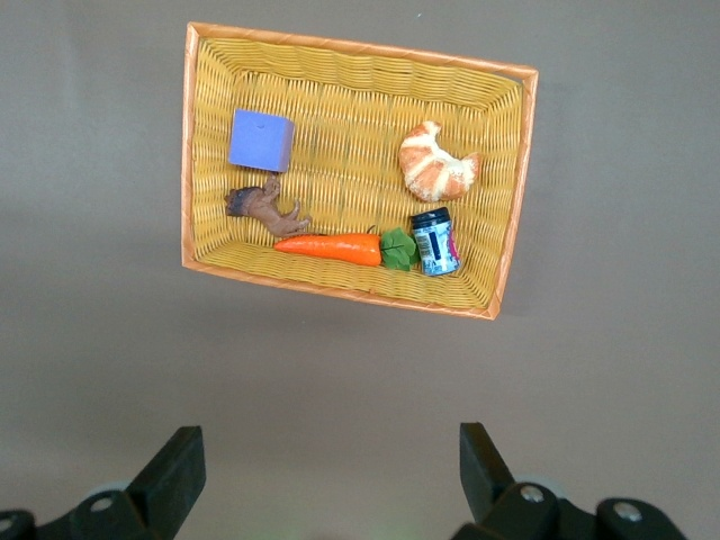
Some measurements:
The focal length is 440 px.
To be in line with the cube at (261, 141), the fingertips should slide 0.104 meters to the left.
The gripper-frame vertical offset from the gripper line to the toy croissant at (435, 177) comes out to 0.130 meters up.
To point straight at the cube at (261, 141), the robot's hand shifts in its camera picture up.
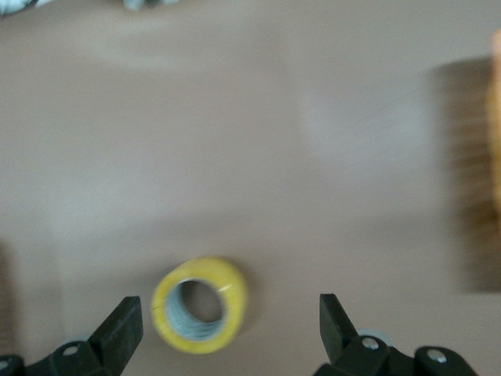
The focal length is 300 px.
To be in line with the tape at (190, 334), the fingertips should slide 0.065 meters to the left.
The gripper-frame vertical offset from the gripper line to the tape comes out to 0.146 meters down.
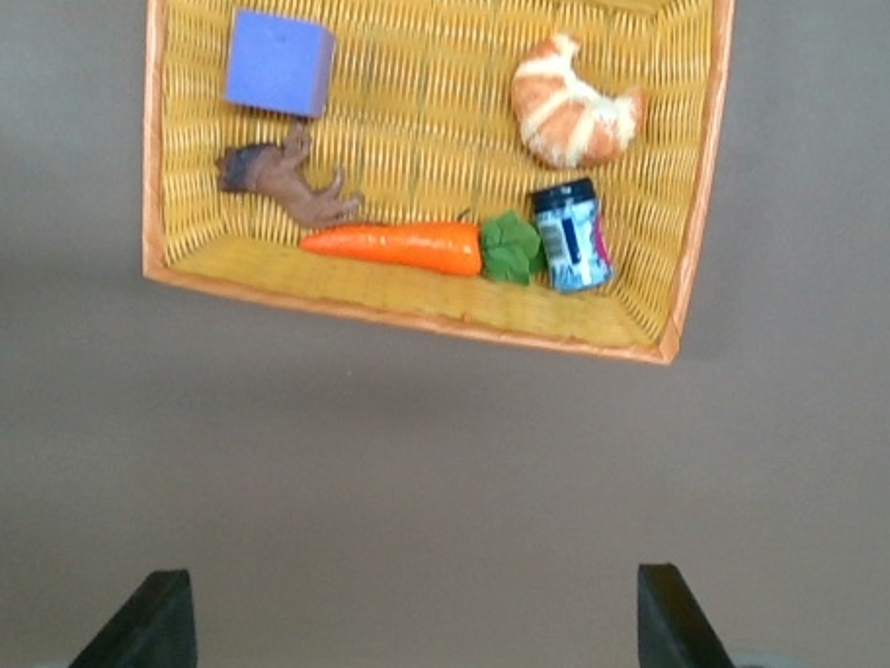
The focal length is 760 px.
To be in line with the toy croissant at (574, 127), the fingertips should slide 0.089 meters to the right.
The gripper-frame vertical offset from the gripper line to the toy croissant at (574, 127) comes out to 0.139 meters up.
